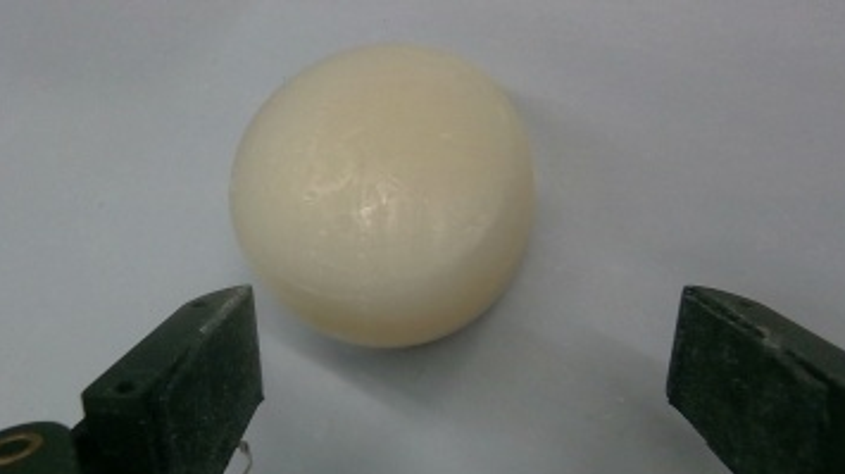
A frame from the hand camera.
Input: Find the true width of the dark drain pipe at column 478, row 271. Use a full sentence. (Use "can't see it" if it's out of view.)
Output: can't see it
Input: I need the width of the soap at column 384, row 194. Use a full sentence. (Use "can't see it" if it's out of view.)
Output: The soap at column 384, row 194 measures 0.064 metres across.
